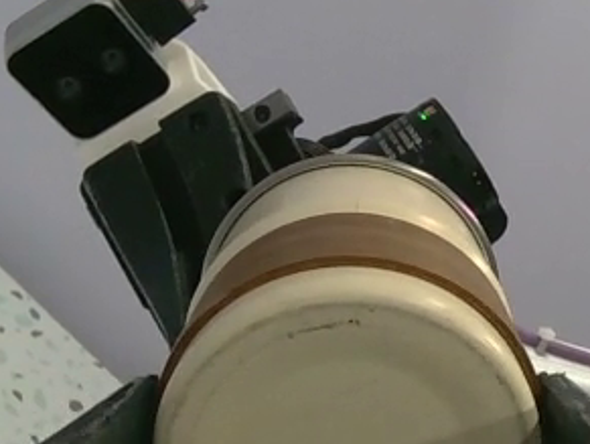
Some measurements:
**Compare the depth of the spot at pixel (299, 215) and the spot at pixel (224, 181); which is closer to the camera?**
spot at pixel (299, 215)

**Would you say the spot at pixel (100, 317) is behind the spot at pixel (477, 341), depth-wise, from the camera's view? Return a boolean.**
True

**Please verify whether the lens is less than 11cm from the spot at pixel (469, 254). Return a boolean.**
False

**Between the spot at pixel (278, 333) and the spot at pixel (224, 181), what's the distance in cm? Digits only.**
12.9

